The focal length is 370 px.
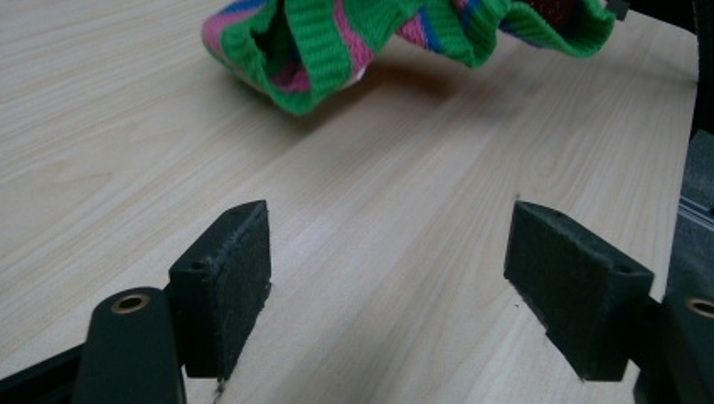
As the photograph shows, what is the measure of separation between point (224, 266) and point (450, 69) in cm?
23.4

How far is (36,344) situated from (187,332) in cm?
9.8

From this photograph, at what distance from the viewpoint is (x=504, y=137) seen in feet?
0.725

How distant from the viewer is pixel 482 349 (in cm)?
14.1

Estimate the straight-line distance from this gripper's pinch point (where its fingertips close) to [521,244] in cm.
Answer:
3.8

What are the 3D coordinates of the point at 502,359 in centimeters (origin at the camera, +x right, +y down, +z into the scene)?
(5.6, 6.0, 14.0)

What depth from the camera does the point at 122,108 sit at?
0.646 feet

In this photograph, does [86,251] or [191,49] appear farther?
[191,49]

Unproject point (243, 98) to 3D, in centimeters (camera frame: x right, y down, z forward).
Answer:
(-6.7, -6.1, 21.4)

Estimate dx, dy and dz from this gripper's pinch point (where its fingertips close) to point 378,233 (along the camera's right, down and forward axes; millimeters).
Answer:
(0, 7, 55)

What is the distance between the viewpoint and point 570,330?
7.6 centimetres

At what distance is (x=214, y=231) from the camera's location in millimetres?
81

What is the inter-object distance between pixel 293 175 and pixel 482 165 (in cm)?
10.3

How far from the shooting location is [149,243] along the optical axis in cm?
15.1

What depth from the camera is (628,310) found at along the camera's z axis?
67mm

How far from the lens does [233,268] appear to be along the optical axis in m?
0.075

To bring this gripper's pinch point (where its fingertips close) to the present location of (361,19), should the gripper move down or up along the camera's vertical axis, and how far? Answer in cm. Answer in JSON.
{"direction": "up", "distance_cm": 9.5}

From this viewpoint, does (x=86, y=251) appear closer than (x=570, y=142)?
Yes

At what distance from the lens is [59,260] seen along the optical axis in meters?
0.143

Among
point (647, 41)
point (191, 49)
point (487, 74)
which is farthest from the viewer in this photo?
point (647, 41)

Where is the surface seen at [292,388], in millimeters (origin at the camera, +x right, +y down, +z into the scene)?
(-22, 64, 125)

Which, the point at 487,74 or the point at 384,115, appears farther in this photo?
the point at 487,74

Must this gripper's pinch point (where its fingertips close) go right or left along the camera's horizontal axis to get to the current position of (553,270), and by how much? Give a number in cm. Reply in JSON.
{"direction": "right", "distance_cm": 3.4}

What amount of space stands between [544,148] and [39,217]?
25.7 cm

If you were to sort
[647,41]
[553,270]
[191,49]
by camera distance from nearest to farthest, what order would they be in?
[553,270], [191,49], [647,41]

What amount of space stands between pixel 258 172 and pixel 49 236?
8.8 centimetres

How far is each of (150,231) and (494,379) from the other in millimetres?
150
